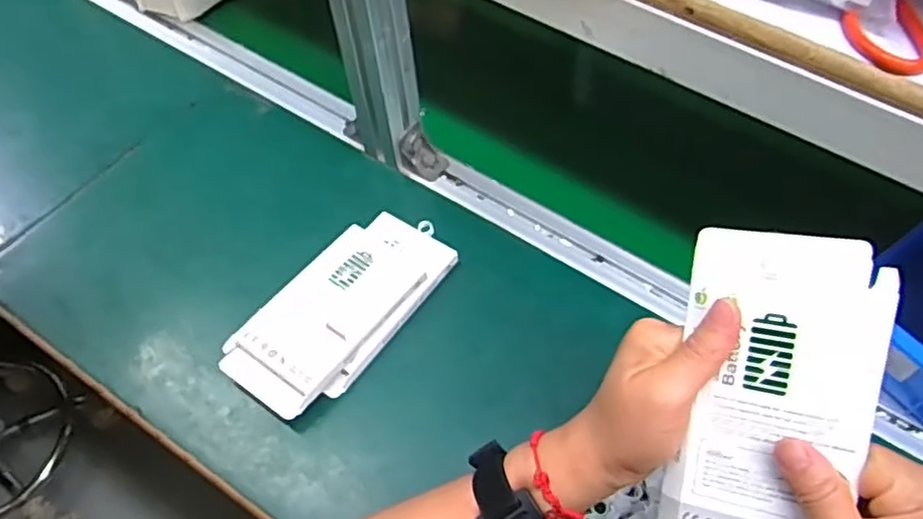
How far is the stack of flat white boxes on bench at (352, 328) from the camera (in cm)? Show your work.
Endpoints: (425, 230), (256, 399)
Physical size ≈ 18.8 cm
Apparent size = √((425 − 256)² + (399 − 230)²) = 239 px
Focal length ≈ 660 px
Distance = focal length × physical size / apparent size = 660 × 18.8 / 239 = 51.9 cm
